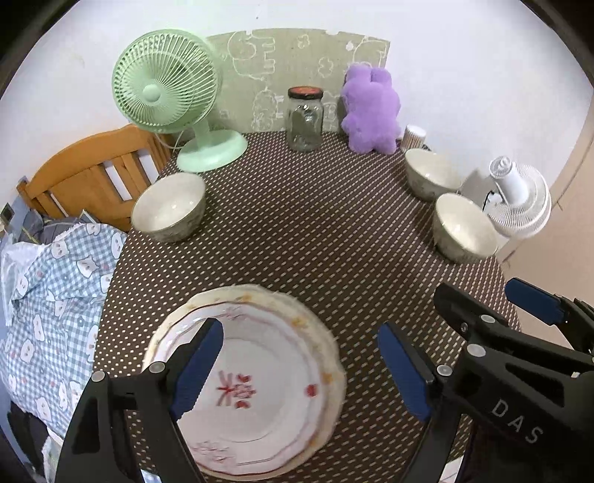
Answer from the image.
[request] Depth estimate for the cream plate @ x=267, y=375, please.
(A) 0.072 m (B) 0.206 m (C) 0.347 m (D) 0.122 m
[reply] B
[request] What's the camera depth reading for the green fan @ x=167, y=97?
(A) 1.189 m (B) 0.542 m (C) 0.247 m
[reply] C
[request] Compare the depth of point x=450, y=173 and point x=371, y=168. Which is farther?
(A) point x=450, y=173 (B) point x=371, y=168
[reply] B
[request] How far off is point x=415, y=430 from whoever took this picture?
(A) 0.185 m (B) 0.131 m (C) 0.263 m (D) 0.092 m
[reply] A
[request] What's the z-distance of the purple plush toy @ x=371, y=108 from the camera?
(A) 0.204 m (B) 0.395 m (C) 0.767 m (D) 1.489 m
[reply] B
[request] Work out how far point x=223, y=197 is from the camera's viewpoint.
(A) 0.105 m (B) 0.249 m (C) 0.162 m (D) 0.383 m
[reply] D
